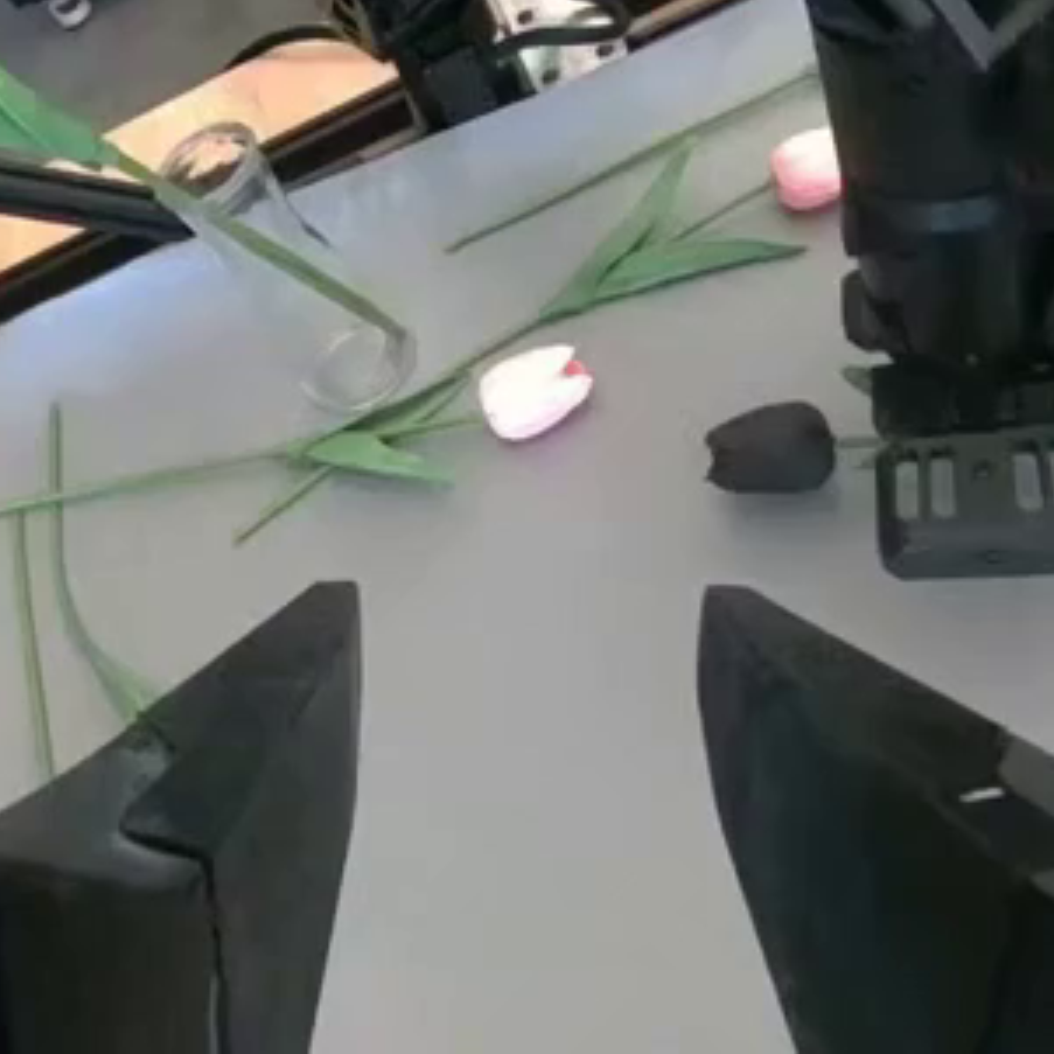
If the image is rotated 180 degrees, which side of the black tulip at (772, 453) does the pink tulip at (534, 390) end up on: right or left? right
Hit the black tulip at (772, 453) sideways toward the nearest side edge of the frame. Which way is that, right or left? right
